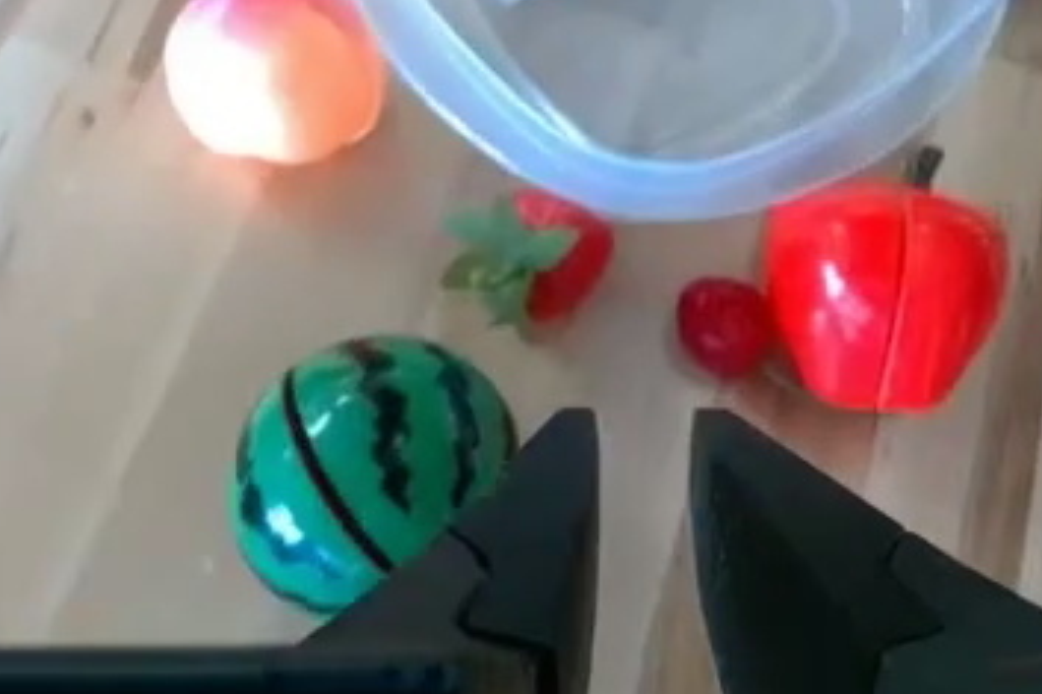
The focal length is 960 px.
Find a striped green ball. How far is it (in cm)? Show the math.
Position in the image: (379, 429)
Edges: (245, 555), (466, 364)
Size in pixels = sqrt((466 - 245)^2 + (555 - 364)^2) = 292 px
Actual size: about 5.7 cm
Depth = focal length * actual size / size in pixels = 960 * 5.7 / 292 = 18.7 cm
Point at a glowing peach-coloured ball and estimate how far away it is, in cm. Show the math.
Position in the image: (275, 60)
Edges: (166, 67), (385, 67)
Size in pixels = 385 - 166 = 219 px
Actual size: about 5.4 cm
Depth = focal length * actual size / size in pixels = 960 * 5.4 / 219 = 23.7 cm
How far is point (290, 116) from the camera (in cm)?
23.9
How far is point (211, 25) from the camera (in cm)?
23.2
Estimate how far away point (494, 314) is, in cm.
24.0
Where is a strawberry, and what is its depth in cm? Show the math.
Position in the image: (538, 255)
Edges: (449, 229), (592, 286)
Size in pixels = sqrt((592 - 449)^2 + (286 - 229)^2) = 154 px
Actual size: about 3.9 cm
Depth = focal length * actual size / size in pixels = 960 * 3.9 / 154 = 24.3 cm
